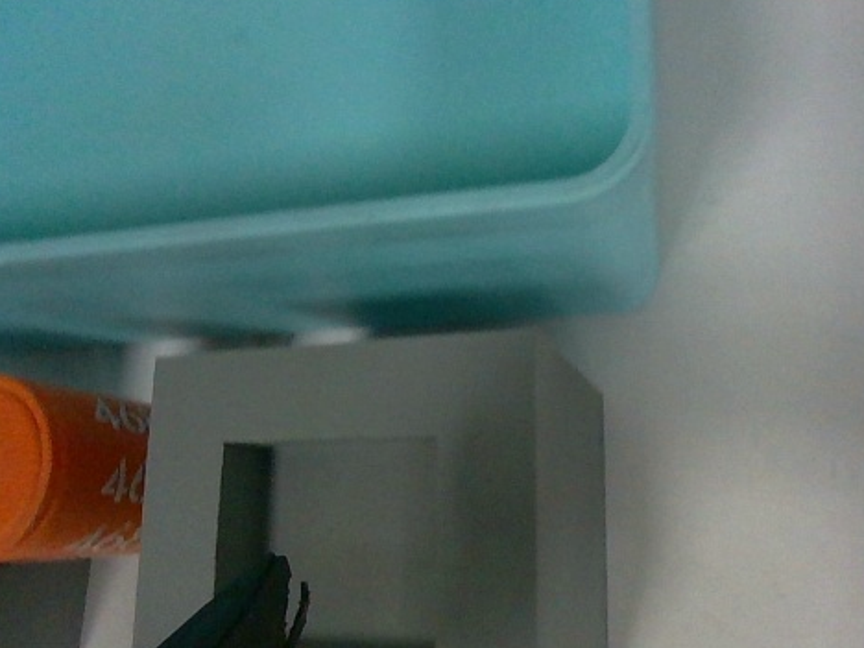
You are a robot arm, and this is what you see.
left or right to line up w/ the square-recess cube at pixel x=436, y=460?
Left.
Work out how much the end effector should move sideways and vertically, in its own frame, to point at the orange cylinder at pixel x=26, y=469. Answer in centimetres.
Left 12.1 centimetres; down 3.3 centimetres.
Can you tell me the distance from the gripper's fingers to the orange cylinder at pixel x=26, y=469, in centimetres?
14.1 centimetres.
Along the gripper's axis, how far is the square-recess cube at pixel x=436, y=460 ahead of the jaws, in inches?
1.7 inches.
